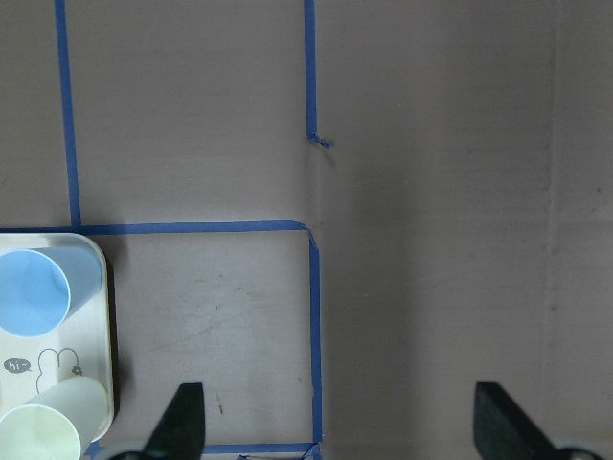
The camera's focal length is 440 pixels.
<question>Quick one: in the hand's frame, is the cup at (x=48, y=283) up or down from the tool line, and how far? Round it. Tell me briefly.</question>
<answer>It's 3 cm down.</answer>
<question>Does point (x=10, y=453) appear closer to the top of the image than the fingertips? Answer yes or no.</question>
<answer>No.</answer>
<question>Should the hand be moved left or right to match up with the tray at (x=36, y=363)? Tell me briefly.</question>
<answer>Easy: left.</answer>
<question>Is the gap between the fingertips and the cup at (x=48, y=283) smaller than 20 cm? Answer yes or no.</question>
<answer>No</answer>
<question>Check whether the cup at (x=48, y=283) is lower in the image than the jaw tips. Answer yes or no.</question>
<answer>No.</answer>
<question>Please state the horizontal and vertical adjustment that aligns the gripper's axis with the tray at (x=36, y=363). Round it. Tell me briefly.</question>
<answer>You'd move 30 cm to the left and 12 cm down.</answer>
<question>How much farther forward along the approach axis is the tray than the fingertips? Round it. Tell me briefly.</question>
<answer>Something like 29 cm.</answer>
